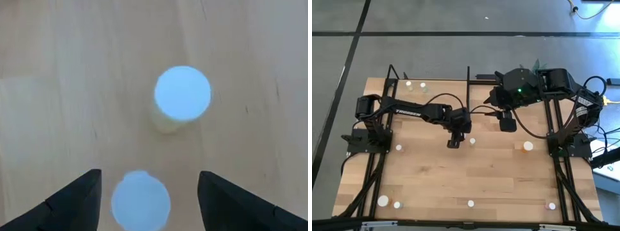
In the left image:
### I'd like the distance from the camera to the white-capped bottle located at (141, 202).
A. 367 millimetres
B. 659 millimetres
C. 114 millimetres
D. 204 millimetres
C. 114 millimetres

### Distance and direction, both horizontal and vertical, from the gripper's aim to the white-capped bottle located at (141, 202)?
Left: 4 millimetres, down: 10 millimetres

